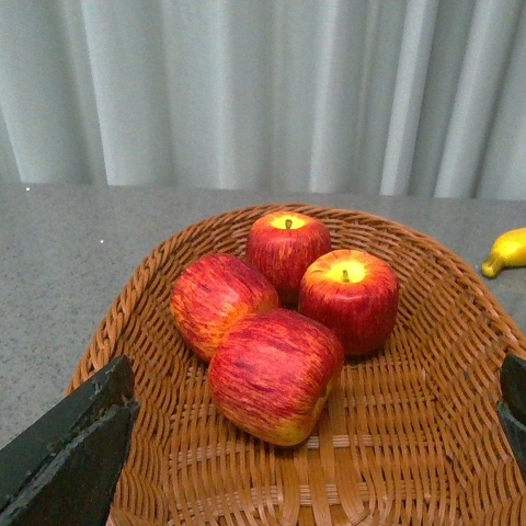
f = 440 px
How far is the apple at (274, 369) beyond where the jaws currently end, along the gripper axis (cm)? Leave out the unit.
8.5
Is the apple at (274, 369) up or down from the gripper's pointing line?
down
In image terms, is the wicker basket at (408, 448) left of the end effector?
No.
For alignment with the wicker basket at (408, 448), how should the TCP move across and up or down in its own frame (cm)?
right by 7.0 and down by 14.2
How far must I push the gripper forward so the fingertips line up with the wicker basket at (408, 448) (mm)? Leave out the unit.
85
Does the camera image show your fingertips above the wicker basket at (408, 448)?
Yes.
